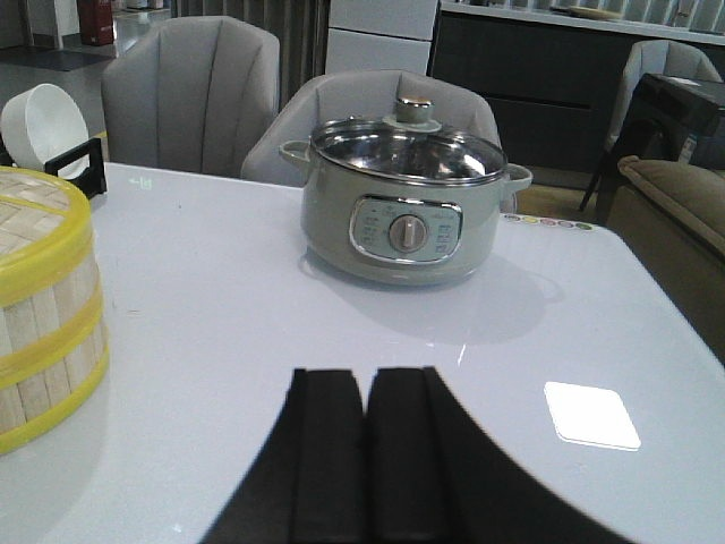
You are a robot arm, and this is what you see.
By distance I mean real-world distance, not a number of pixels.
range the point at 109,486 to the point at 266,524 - 14.3in
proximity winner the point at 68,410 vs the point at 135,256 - The point at 68,410
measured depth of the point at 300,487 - 3.2in
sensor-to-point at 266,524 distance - 2.8in
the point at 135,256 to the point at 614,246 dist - 26.2in
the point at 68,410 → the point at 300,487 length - 16.3in
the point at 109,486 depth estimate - 14.9in
